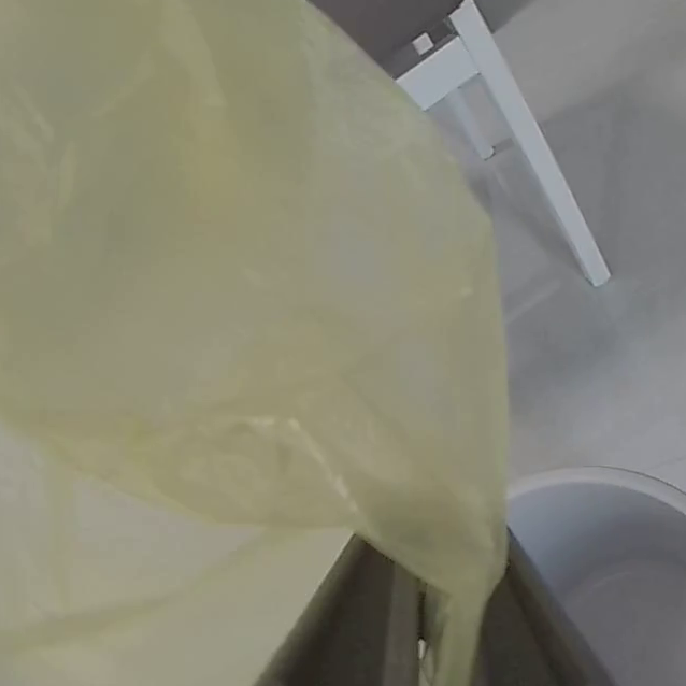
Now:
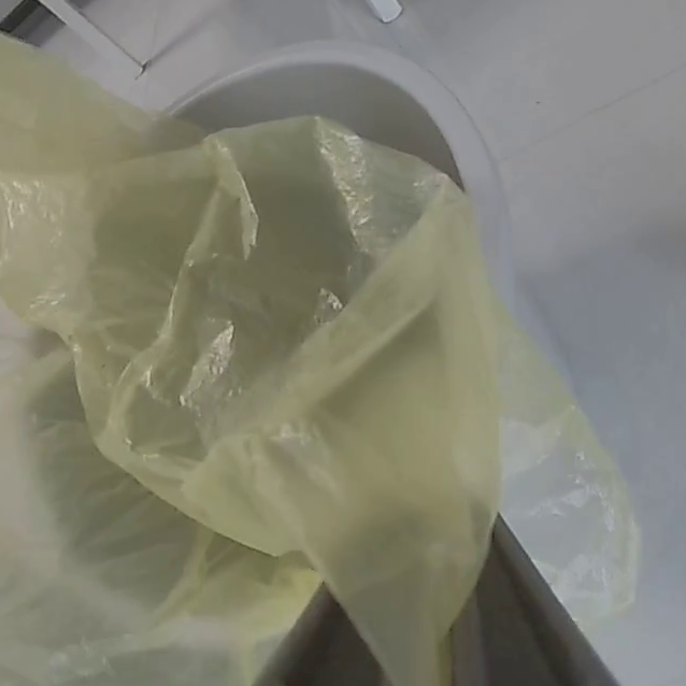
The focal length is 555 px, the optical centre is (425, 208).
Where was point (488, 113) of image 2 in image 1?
out of view
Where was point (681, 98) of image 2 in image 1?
out of view
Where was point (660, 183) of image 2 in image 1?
out of view
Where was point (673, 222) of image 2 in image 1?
out of view
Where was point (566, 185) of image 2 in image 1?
out of view
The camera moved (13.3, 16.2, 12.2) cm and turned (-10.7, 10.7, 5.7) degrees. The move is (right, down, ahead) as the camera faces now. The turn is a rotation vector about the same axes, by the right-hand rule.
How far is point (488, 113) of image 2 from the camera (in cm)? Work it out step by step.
In image 1: out of view, so can't triangulate
Estimated depth: about 49.1 cm
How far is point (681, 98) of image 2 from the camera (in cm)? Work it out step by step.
In image 1: out of view, so can't triangulate
Estimated depth: about 41.2 cm
